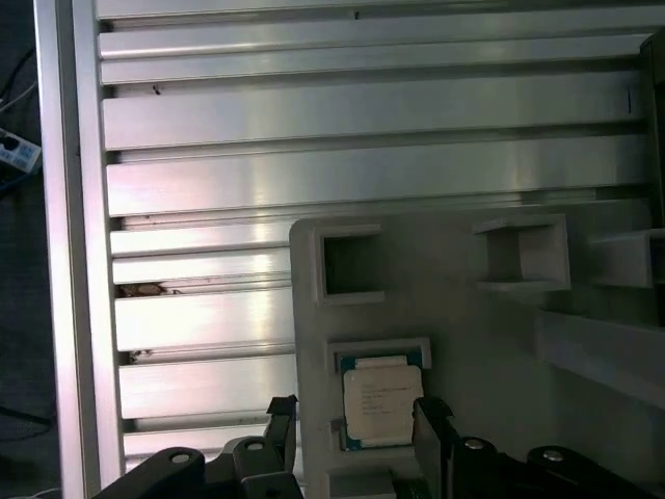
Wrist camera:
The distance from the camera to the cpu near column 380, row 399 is 223 millimetres.
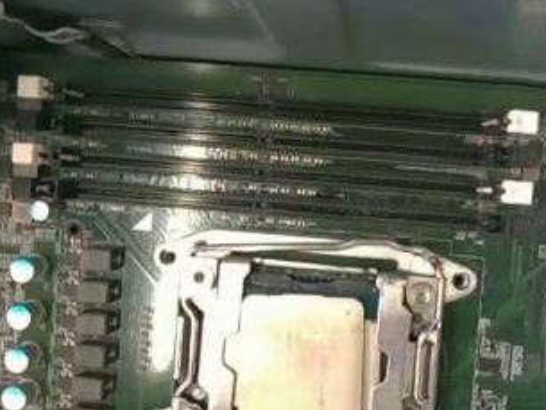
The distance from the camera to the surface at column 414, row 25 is 168 millimetres.
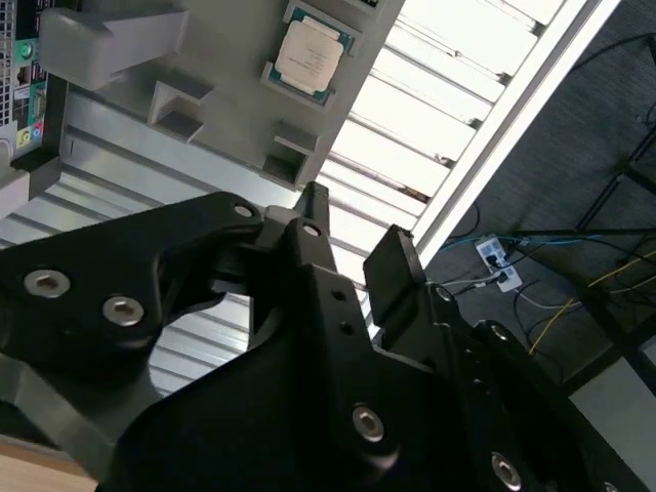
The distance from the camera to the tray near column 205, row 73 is 323 millimetres.
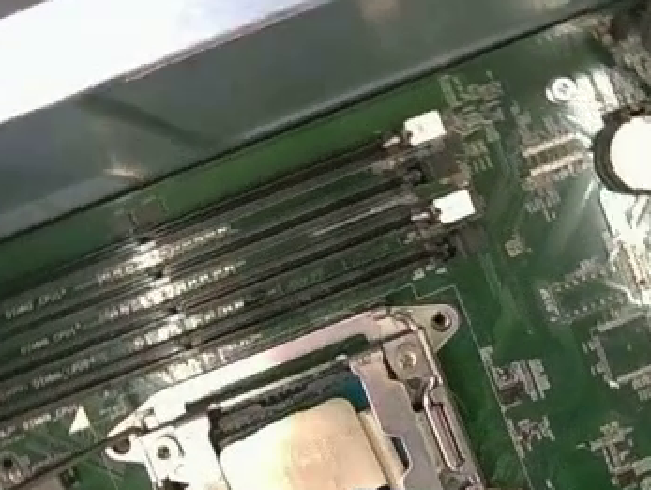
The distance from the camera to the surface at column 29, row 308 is 207 millimetres.
